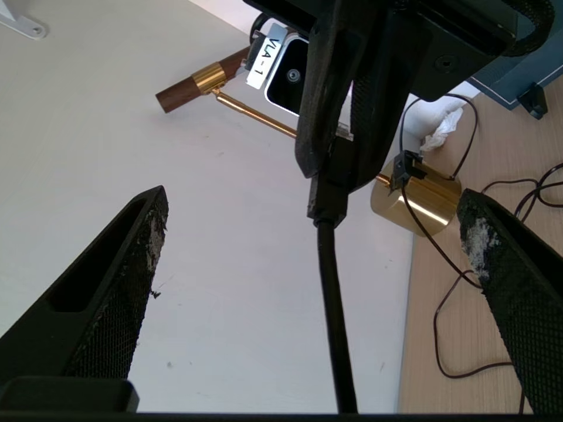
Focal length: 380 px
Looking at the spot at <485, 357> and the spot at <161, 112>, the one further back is the spot at <161, 112>.
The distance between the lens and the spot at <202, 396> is 0.48 m.
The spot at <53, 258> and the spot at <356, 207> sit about 0.49 m from each other.
